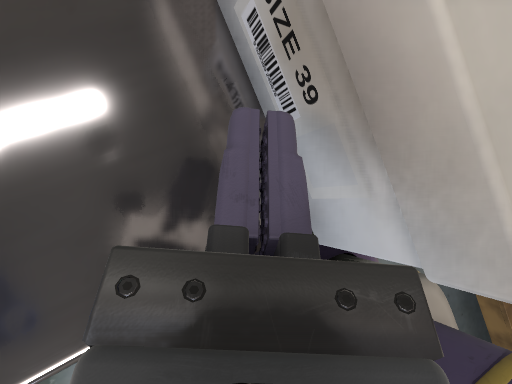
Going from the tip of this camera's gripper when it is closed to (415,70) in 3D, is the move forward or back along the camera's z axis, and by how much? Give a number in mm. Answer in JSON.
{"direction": "back", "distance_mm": 36}

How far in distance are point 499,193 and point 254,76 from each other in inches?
5.26

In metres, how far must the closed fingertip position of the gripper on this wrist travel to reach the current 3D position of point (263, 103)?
0.07

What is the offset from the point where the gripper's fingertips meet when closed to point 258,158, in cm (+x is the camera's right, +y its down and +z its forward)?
(-0.1, 1.5, -2.3)

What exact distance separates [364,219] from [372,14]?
8.5 cm

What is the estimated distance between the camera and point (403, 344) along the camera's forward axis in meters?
0.06

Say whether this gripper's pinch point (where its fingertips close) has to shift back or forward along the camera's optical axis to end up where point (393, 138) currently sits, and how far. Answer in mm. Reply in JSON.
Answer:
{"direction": "back", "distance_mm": 19}

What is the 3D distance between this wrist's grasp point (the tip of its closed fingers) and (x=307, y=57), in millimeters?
37

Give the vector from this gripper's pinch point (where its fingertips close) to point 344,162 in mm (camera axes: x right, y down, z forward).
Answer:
(37, 13, 16)

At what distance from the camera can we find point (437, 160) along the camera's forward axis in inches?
3.84

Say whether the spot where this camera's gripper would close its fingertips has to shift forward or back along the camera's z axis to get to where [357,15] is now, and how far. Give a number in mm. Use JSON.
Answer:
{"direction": "back", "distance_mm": 27}

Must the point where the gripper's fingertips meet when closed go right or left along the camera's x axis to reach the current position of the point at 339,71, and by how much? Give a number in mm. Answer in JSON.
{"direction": "right", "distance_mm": 30}

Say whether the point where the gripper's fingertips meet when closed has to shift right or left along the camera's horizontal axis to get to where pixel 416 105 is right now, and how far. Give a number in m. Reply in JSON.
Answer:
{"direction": "right", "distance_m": 0.045}

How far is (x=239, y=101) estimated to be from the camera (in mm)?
188

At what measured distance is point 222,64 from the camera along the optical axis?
18.5cm

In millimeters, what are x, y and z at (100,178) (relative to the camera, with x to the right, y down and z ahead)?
(-77, -7, 161)

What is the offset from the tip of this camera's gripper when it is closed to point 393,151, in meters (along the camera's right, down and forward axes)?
(0.045, 0.012, -0.017)

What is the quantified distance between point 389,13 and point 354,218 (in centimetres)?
9.1

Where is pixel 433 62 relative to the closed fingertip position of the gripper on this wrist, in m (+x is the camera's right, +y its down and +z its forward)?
(0.045, -0.008, -0.042)

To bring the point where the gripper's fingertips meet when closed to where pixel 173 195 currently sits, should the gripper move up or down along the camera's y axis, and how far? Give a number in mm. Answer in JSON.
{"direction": "down", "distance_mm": 28}
